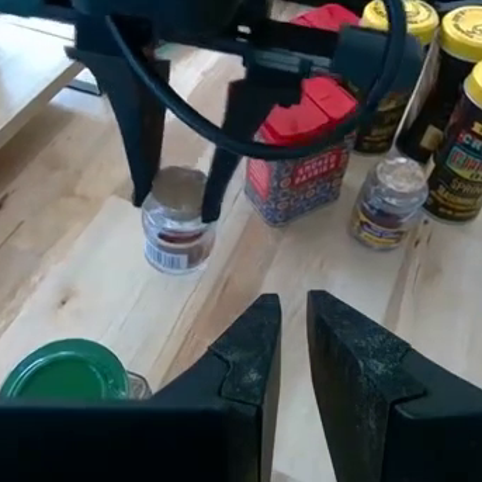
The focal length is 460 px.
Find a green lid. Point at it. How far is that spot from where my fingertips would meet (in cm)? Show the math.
Where the fingertips would meet: pixel (288, 313), depth: about 11.0 cm
Green lid: pixel (72, 370), depth: about 15.5 cm
Ahead = object depth - fingertip depth = 15.5 - 11.0 = 4.5 cm
Right of the fingertips: about -7.0 cm
Down from the fingertips: about 2.8 cm
Straight-line distance = sqrt(ahead^2 + right^2 + down^2) = sqrt(4.5^2 + (-7.0)^2 + 2.8^2) = 8.8 cm
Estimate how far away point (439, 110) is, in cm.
32.5
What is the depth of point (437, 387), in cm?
6.1
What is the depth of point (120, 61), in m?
0.182
